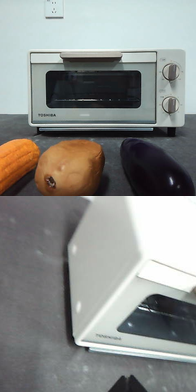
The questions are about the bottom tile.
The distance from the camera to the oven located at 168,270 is 256 millimetres.
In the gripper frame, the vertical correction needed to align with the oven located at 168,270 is 29 millimetres up.
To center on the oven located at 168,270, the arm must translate right.
